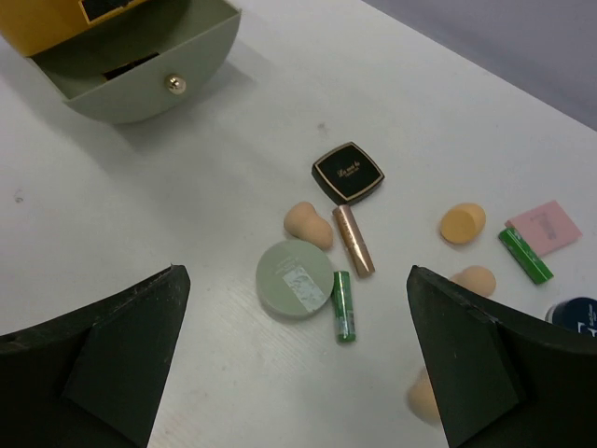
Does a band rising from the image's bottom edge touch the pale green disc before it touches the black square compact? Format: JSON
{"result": "yes"}

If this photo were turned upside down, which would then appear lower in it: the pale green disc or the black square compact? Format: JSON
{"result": "the black square compact"}

